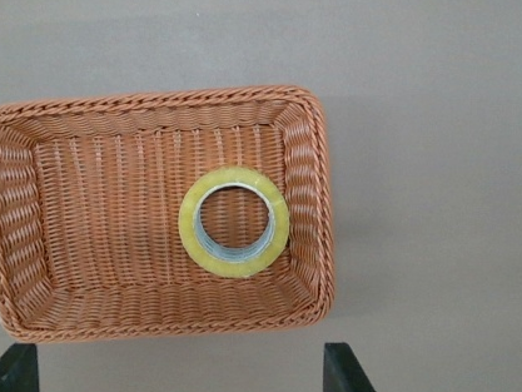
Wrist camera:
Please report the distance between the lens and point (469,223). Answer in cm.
57.4

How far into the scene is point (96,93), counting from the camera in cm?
50.9

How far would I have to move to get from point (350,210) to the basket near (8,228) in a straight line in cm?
36.7

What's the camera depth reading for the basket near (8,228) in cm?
47.4

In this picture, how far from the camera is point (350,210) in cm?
55.9

